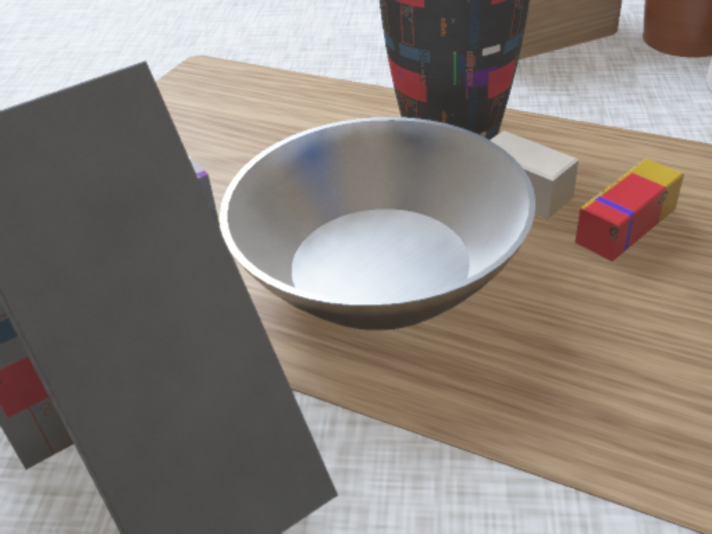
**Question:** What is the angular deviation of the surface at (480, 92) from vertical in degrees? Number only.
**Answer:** 9

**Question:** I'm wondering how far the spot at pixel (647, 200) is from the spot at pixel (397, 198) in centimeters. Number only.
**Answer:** 12.0

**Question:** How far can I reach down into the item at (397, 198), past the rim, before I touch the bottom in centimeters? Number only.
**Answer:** 3.8

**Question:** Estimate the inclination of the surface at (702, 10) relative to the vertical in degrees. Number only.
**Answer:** 7

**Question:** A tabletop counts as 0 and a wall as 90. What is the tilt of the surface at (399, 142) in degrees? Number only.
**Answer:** 62

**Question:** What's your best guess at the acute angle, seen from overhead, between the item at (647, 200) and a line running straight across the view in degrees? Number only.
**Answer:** 43

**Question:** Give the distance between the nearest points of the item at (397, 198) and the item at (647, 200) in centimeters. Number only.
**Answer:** 3.1

